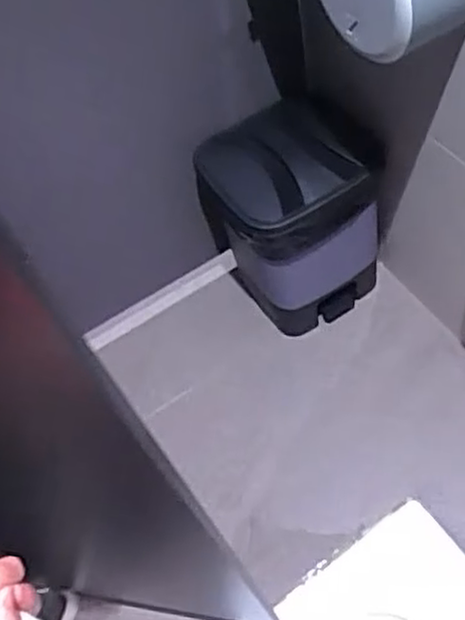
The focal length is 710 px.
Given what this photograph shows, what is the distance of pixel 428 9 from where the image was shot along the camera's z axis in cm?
77.6

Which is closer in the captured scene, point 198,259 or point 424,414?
point 424,414

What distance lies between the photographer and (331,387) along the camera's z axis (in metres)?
1.28

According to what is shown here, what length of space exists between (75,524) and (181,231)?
24.19 inches

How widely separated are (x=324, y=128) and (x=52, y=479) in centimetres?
69.5

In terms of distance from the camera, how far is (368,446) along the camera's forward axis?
1.21 metres

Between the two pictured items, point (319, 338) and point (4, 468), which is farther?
point (319, 338)

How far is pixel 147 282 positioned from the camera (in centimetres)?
152.2

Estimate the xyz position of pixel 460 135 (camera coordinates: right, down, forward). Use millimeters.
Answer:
(310, -237, 920)

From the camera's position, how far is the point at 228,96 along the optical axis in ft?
4.07

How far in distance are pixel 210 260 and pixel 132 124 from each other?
0.974ft

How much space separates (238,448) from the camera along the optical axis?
4.126 ft

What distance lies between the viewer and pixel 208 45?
116.0 cm

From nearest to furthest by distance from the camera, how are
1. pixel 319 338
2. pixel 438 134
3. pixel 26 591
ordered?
1. pixel 26 591
2. pixel 438 134
3. pixel 319 338

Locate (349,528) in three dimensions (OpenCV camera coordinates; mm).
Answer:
(188, 346, 1121)

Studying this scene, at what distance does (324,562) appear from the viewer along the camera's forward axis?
110.7cm

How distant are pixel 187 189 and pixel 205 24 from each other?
1.144 ft

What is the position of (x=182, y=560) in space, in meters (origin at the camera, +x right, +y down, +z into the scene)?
(-0.068, 0.355, 1.035)

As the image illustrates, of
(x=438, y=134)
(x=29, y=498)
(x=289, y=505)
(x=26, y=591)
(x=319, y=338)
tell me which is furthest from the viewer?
(x=319, y=338)

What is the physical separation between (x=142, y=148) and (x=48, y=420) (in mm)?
596

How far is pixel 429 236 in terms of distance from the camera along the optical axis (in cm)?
135.1

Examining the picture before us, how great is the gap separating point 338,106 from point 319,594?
2.631ft

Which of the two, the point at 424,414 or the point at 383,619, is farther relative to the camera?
the point at 424,414
